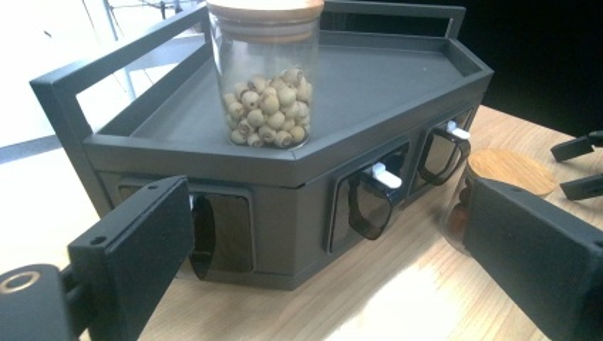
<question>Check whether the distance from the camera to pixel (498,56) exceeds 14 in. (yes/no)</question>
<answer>yes</answer>
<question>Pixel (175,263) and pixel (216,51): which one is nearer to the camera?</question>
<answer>pixel (175,263)</answer>
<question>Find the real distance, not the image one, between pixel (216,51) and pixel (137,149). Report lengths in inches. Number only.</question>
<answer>2.7</answer>
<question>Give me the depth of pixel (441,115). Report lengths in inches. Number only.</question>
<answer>9.4</answer>
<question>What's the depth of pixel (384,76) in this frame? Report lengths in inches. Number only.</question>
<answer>11.8</answer>
